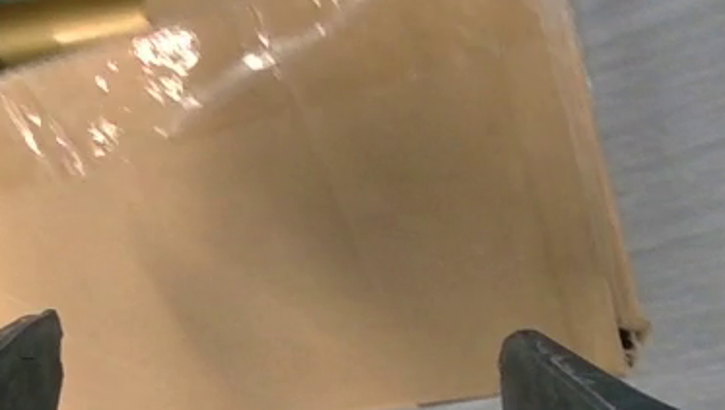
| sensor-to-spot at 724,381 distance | 28.8 centimeters |
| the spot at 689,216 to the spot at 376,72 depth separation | 14.9 centimeters |
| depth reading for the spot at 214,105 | 15.9 centimeters |
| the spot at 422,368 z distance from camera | 18.4 centimeters |
